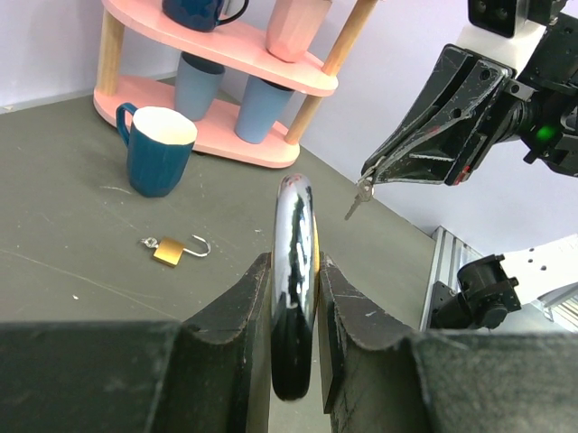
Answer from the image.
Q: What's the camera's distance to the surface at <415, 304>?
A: 62.8 cm.
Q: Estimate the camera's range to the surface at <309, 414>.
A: 40.8 cm.
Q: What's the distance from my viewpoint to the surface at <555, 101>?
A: 32.1 cm.
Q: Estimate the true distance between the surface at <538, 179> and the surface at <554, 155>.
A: 47.0 cm.
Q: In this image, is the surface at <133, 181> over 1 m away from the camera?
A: Nope.
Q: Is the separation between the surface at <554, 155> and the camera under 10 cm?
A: Nope.
